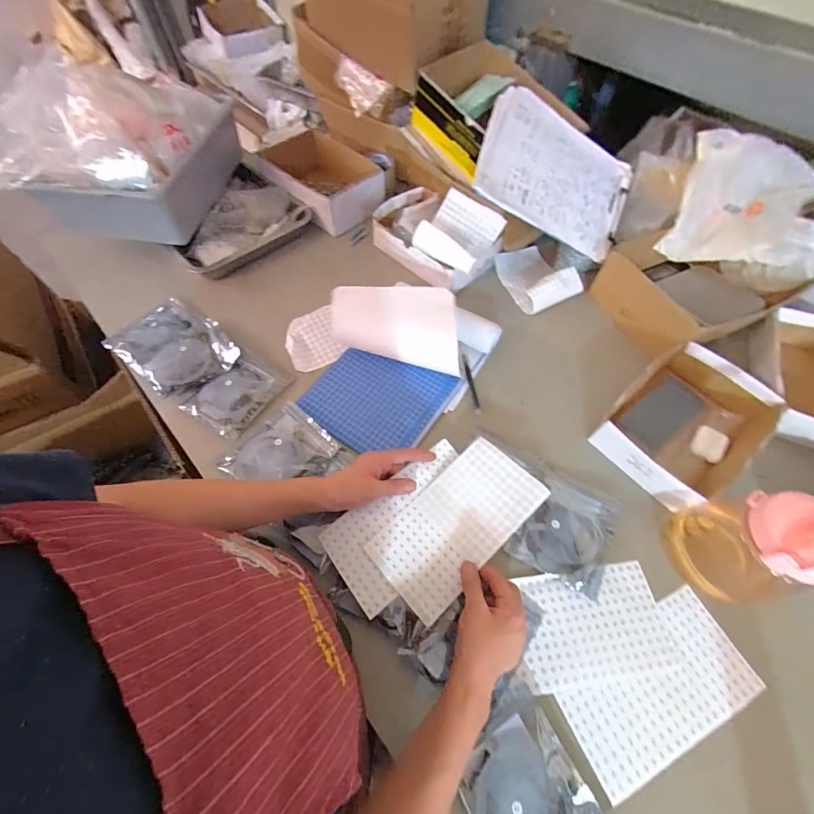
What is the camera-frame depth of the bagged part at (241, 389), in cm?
61.5
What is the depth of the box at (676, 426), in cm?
57.0
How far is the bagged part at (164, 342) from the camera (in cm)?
65.2
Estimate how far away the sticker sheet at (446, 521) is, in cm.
49.0
